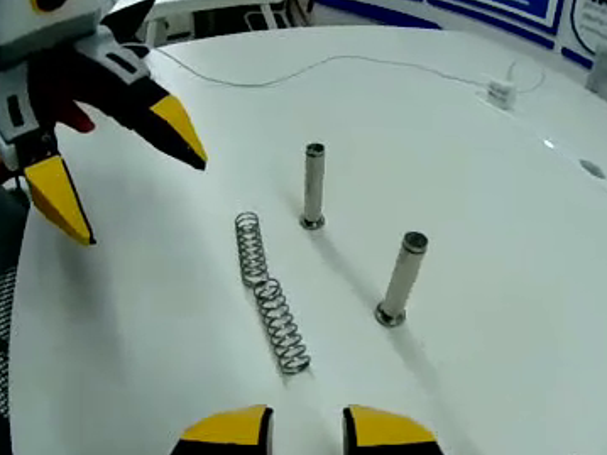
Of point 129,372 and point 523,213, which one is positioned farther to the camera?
point 523,213

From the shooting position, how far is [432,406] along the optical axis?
149 millimetres

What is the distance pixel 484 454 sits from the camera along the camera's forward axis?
128mm

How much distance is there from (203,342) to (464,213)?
8.19 inches

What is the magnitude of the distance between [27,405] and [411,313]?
0.735ft

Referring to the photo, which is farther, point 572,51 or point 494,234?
point 572,51

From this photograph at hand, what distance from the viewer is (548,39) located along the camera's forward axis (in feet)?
5.273

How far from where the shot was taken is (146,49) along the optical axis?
0.618 metres

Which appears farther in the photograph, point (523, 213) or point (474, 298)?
point (523, 213)

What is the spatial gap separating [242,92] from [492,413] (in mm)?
424

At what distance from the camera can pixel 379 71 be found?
0.512 meters

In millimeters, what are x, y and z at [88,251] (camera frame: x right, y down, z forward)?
(-151, 15, 218)

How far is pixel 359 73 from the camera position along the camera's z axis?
1.623 ft

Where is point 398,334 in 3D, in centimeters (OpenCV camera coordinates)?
(5.1, 5.7, 18.1)

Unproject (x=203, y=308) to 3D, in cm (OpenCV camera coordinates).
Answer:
(-5.6, 4.5, 19.0)

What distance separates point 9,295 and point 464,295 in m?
0.319

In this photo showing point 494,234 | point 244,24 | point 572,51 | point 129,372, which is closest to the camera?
point 129,372

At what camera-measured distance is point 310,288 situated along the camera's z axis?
0.203 m

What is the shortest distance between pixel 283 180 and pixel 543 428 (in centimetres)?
24.9

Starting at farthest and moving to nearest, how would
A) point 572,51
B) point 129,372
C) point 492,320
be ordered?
point 572,51 → point 492,320 → point 129,372

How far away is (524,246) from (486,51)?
2.581 ft

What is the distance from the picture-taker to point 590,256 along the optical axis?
228 mm

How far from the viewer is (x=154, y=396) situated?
0.489 feet
